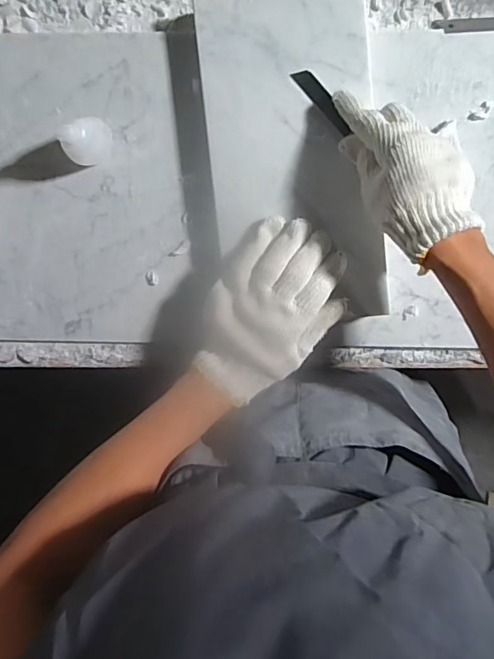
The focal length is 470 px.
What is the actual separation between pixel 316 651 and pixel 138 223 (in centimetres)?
37.4

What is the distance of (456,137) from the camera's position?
0.410 metres

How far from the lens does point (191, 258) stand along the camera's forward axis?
46.4cm

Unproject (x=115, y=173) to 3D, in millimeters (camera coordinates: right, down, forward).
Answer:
(-129, -157, 450)

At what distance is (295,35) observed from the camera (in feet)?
1.237

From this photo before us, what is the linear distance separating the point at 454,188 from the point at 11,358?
46.7cm

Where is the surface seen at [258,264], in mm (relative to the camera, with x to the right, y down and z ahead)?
(11, -61, 410)

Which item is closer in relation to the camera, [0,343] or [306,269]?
[306,269]

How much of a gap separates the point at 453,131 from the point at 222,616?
1.346 feet

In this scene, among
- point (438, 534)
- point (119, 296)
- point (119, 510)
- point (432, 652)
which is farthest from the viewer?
point (119, 296)

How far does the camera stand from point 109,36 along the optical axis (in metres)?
0.415

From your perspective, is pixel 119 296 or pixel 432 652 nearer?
pixel 432 652

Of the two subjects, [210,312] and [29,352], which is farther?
[29,352]

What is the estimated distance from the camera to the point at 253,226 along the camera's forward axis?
1.366 ft

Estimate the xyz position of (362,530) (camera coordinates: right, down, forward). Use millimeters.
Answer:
(54, 88, 235)

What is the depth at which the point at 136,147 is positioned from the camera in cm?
44.3

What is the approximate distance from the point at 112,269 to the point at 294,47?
0.899 feet

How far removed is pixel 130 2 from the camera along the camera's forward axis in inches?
16.34

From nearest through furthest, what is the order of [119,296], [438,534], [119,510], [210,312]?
[438,534], [119,510], [210,312], [119,296]

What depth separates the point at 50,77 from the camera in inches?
17.04

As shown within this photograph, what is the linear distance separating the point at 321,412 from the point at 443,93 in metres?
0.313

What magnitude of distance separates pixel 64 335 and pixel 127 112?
233mm

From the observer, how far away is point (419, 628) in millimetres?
191
